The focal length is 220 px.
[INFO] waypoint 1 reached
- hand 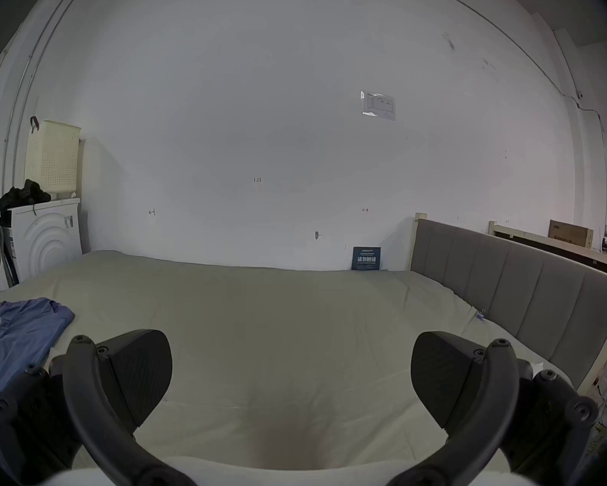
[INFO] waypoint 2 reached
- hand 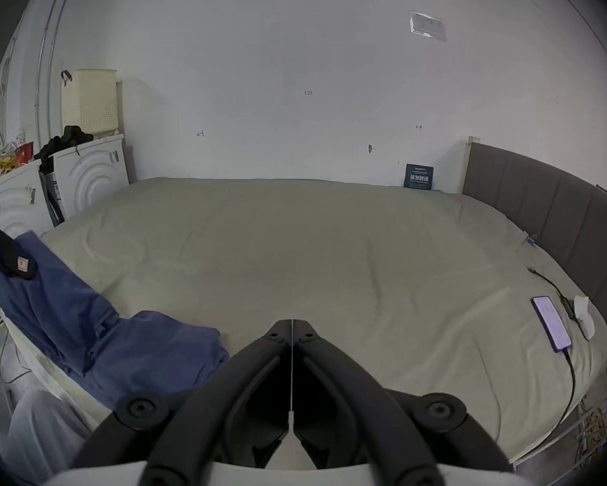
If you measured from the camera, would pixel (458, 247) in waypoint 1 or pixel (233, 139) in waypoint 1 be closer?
pixel (458, 247) in waypoint 1
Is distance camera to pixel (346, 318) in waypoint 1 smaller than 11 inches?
nope
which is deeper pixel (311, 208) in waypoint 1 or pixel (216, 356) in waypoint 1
pixel (311, 208) in waypoint 1
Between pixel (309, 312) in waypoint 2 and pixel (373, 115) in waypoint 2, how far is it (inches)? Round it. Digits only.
41
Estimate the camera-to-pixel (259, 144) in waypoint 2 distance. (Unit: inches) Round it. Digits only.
43
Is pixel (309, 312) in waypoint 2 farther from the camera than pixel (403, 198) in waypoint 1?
nope
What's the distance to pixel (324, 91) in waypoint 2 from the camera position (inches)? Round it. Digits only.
36
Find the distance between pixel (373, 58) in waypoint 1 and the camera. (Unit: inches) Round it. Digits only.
38
